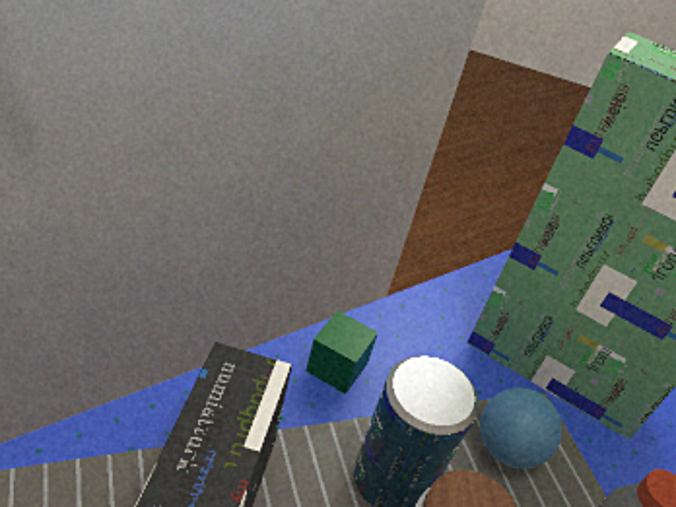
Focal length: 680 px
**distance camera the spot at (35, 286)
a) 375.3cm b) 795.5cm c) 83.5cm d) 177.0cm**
c)

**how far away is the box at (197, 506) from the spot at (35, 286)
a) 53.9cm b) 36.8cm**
a)

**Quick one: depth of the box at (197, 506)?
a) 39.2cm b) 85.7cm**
a)

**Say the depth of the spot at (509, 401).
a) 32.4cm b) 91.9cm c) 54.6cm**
c)

